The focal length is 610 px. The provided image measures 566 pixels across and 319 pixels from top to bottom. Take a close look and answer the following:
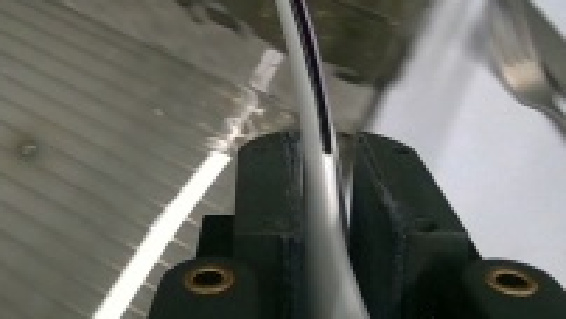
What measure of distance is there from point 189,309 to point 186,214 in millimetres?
186

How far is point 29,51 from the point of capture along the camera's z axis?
0.933 feet

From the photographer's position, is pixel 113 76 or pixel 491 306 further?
pixel 113 76

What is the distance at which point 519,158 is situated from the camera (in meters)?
0.27

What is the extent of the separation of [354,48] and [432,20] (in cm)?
10.4

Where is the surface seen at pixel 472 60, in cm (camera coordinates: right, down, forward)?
(9.3, -4.9, 29.9)

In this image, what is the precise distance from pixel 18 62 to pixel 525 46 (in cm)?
24.5

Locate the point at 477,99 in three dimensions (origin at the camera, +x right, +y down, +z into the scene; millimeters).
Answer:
(92, -28, 288)

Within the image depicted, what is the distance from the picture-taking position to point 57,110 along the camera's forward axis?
0.27 m

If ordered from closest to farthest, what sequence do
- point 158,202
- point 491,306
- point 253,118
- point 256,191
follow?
point 491,306 < point 256,191 < point 158,202 < point 253,118

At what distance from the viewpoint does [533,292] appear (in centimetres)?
7.1

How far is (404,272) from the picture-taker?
0.08 m

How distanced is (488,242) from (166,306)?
0.21 metres

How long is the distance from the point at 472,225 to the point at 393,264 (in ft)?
0.62

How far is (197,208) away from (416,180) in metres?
0.17

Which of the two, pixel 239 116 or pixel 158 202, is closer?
pixel 158 202

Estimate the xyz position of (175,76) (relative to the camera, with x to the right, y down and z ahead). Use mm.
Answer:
(-50, -39, 282)

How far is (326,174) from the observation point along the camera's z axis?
9.4 centimetres

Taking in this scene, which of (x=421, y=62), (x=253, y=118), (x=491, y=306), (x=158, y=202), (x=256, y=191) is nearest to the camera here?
(x=491, y=306)

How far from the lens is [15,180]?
252 mm

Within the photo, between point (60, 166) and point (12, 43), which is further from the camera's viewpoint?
point (12, 43)

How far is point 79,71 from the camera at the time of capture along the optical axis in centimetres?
28.1

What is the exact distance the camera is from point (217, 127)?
0.888 feet
